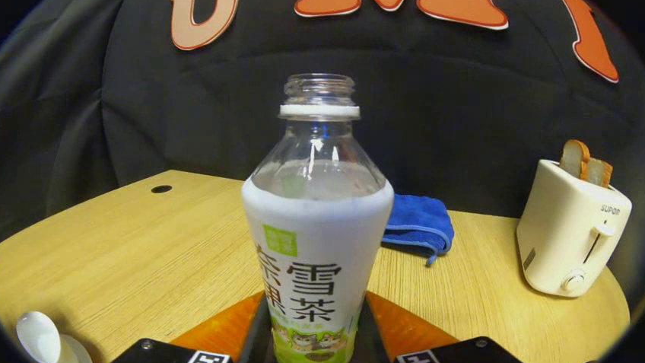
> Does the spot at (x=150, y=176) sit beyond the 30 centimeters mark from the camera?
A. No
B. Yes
B.
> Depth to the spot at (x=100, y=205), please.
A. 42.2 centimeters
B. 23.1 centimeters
A.
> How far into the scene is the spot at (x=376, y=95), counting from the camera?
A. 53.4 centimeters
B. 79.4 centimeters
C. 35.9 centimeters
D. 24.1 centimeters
C.
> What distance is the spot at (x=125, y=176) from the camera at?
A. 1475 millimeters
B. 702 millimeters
B.
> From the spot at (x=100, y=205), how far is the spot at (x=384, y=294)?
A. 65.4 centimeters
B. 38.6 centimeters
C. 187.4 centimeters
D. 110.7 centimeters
A.
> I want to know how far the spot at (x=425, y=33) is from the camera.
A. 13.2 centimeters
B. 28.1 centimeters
B.
